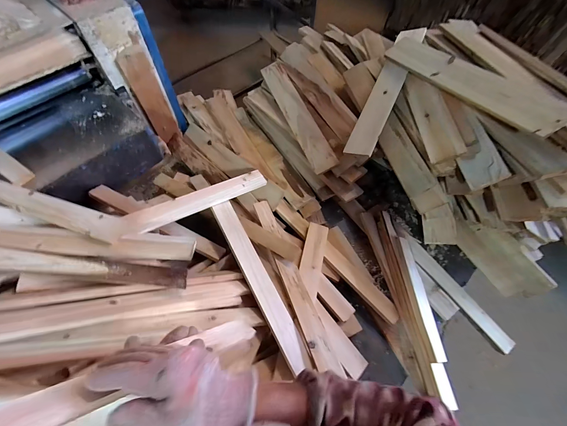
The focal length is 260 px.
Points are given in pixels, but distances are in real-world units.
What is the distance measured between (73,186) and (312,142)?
63.3cm

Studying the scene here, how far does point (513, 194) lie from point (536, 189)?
0.047 meters

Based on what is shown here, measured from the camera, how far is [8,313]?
16.56 inches

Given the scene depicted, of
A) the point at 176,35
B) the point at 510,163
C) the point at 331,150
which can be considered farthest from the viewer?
the point at 176,35

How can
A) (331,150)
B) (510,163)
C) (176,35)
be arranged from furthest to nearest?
(176,35)
(331,150)
(510,163)

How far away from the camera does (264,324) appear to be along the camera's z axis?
578 millimetres

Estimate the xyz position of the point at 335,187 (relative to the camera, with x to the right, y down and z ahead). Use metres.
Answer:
(0.160, -0.078, 0.813)

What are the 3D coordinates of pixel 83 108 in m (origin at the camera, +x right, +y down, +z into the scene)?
(-0.528, -0.276, 0.688)

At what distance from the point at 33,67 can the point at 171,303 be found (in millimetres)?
601

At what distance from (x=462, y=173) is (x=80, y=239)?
0.844 meters

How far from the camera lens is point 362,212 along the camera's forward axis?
81.5cm

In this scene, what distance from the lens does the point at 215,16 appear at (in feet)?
7.609

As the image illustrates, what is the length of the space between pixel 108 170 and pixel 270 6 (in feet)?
7.163

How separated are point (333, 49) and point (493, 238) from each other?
848 millimetres

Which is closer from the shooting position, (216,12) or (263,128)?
(263,128)

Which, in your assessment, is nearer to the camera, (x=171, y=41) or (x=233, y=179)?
(x=233, y=179)

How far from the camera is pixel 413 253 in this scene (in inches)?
29.06

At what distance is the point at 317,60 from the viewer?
37.00 inches

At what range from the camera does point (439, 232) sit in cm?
74.6

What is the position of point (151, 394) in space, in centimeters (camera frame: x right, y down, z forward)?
(-13.2, 18.1, 26.1)

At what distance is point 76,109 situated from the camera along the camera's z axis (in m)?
0.687

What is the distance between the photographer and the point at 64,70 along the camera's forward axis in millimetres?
637

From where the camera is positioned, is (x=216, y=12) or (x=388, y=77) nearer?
(x=388, y=77)
